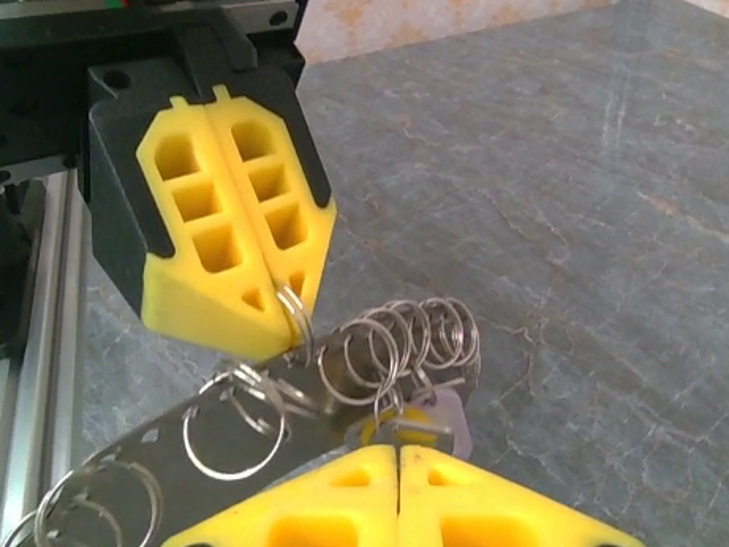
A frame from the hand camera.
<question>Camera-to-point (211, 8) range?</question>
<answer>It's 6.3 inches away.</answer>
<question>Could you tell me how far apart point (247, 370) and point (411, 282) really are?</question>
<answer>Close to 10.1 inches.</answer>
<question>distance from camera to point (710, 438)?</question>
<answer>About 11.3 inches.</answer>
<question>Estimate how far from the lens point (411, 282) is.</question>
<answer>Roughly 15.5 inches.</answer>
<question>Along the optical axis, what's the offset from point (250, 313) to point (59, 332)?</question>
<answer>Approximately 9.6 inches.</answer>
<question>How far does the camera sit from point (555, 464)?</question>
<answer>It's 11.3 inches away.</answer>
<question>Estimate how far from the lens point (247, 370) is.</question>
<answer>Roughly 5.6 inches.</answer>
<question>Distance between point (250, 313) and point (59, 332) please</question>
<answer>My estimate is 11.5 inches.</answer>
